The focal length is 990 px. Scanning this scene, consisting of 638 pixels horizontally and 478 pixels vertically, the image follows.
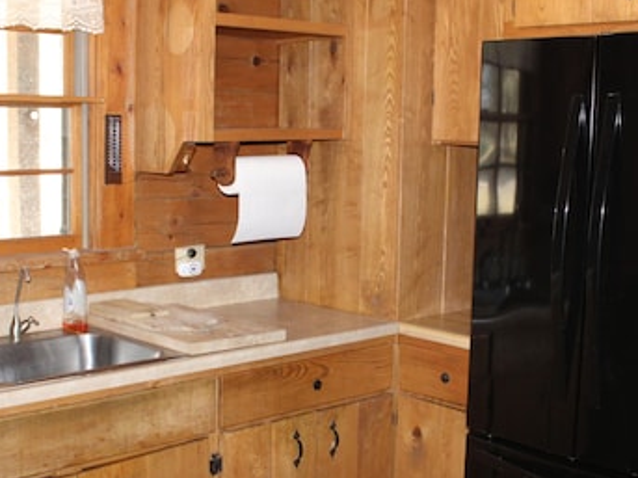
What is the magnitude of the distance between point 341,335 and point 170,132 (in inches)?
32.7

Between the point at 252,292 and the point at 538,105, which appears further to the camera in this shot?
the point at 252,292

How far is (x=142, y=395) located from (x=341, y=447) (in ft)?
2.69

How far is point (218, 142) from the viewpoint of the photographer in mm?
3097

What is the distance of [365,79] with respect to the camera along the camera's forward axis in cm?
335

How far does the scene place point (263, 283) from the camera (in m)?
3.63

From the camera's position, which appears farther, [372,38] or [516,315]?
[372,38]

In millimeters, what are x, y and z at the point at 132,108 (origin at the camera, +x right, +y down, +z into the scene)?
(-592, -414, 3146)

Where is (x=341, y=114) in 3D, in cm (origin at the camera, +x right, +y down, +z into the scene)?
(8, -43, 341)

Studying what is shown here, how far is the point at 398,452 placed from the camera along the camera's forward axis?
3324 millimetres

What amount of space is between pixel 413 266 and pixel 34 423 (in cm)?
145

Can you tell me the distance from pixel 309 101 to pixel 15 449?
166 centimetres

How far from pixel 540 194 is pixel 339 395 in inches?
37.7

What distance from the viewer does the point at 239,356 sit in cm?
285

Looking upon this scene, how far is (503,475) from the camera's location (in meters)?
2.79

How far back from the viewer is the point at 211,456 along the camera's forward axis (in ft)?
9.22

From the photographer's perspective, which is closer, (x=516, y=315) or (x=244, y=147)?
(x=516, y=315)

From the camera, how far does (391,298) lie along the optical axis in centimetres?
333

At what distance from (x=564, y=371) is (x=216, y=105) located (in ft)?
4.96

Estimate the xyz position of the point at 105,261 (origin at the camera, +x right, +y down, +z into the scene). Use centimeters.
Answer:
(-68, 7, 314)

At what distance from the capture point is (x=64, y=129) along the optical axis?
3.12m
